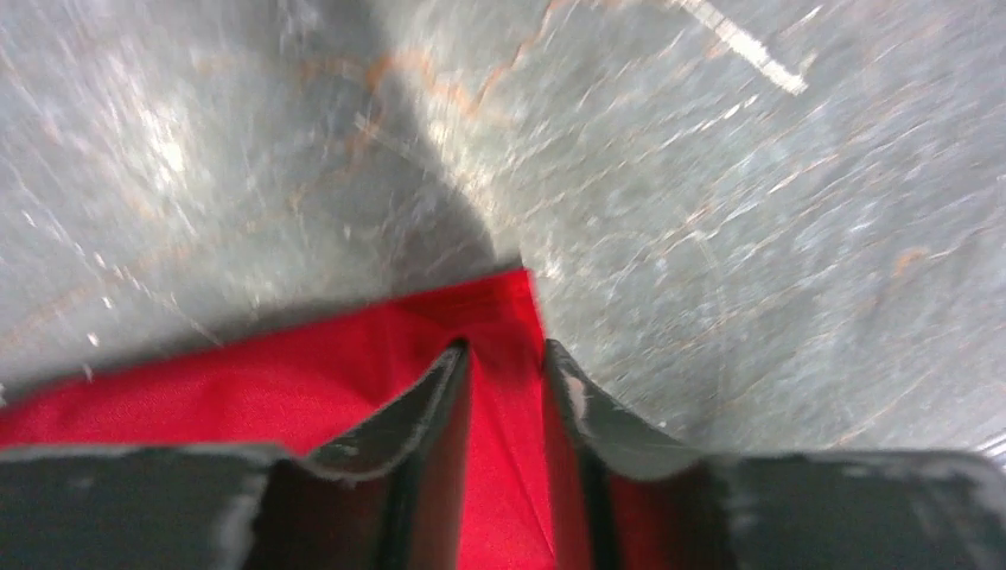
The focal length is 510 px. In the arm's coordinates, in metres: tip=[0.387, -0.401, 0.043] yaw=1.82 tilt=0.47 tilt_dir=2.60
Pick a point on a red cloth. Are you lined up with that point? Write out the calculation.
Red cloth: pixel (291, 385)
Spot straight below the gripper: (479, 306)
Error right in the image ≈ -0.061 m
Error up in the image ≈ -0.013 m
Image right, in the arm's axes = (cos(yaw), sin(yaw)) = (cos(1.82), sin(1.82)) = (-0.247, 0.969)
Image up, in the arm's axes = (-sin(yaw), cos(yaw)) = (-0.969, -0.247)
Move = error right × image right + error up × image up = -0.061 × (-0.247, 0.969) + (-0.013) × (-0.969, -0.247) = (0.028, -0.056) m
New position = tip + move = (0.387, -0.401) + (0.028, -0.056) = (0.415, -0.457) m
Length of the move = √(0.028² + (-0.056)²) = 0.063 m
Lined up (within 0.02 m)? 0.063 ≥ 0.02, so no
